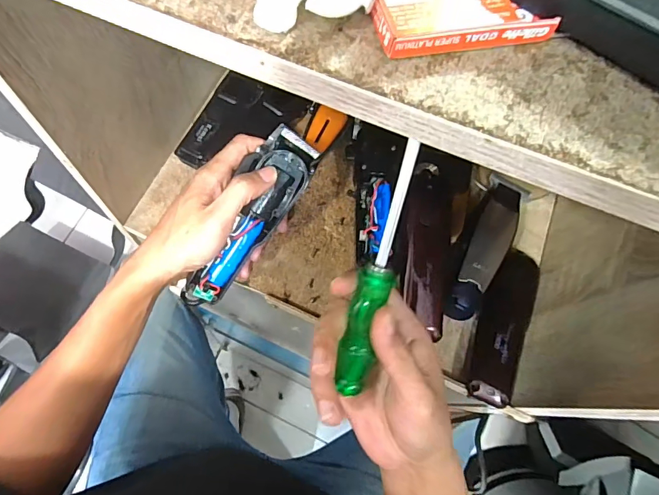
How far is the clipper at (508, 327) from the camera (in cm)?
37.7
